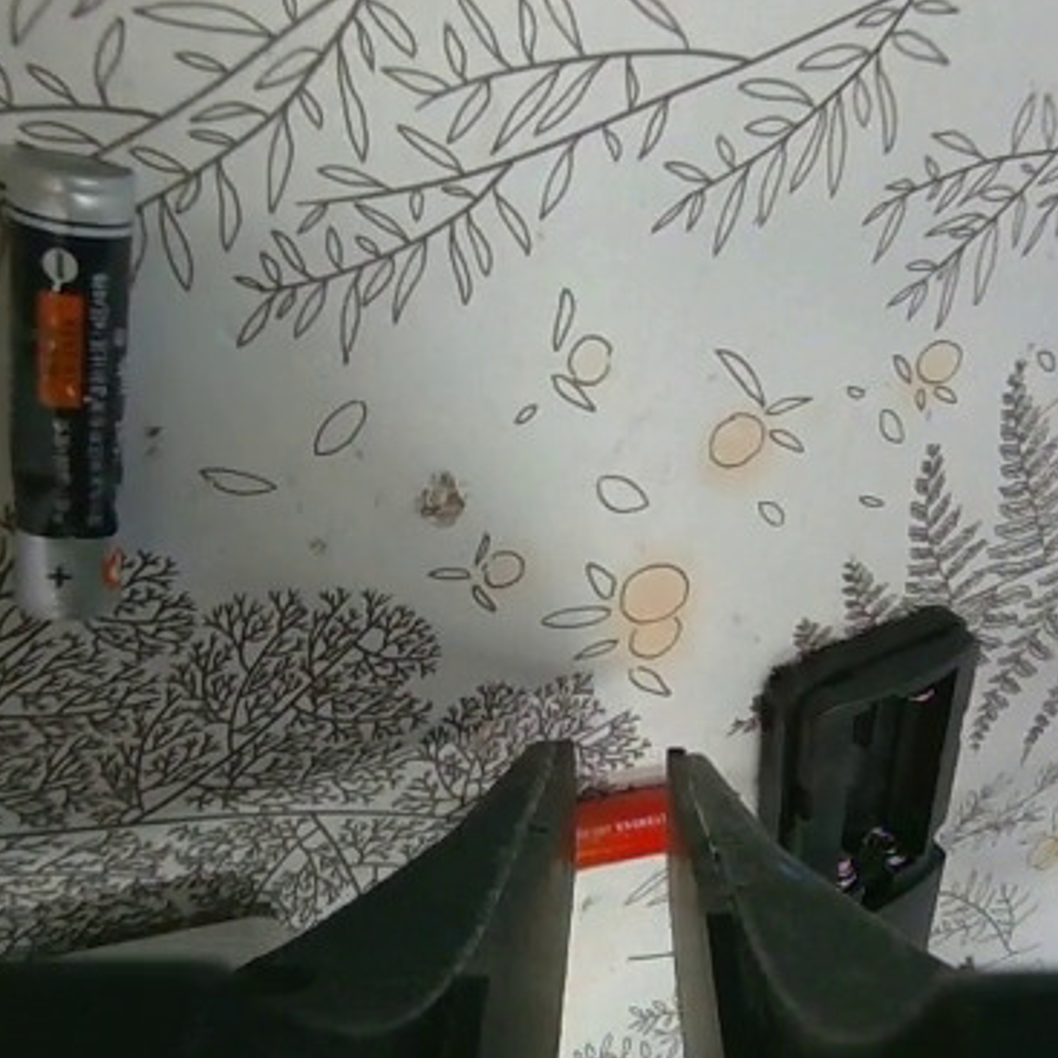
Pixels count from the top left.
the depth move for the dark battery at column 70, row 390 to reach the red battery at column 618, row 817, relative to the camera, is farther
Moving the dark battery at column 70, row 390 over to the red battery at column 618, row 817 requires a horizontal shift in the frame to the right.
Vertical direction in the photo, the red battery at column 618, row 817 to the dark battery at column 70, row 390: up.
